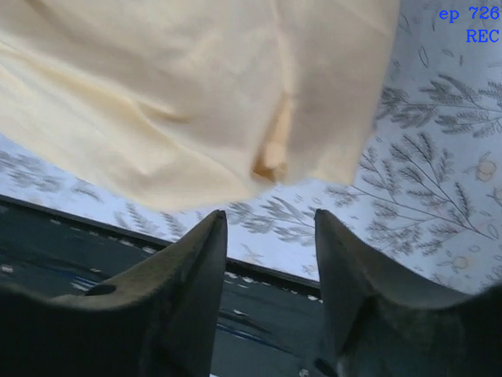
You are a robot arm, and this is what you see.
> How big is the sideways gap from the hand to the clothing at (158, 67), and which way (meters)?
left by 0.087
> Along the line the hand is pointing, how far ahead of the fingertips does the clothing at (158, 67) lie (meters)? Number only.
0.169
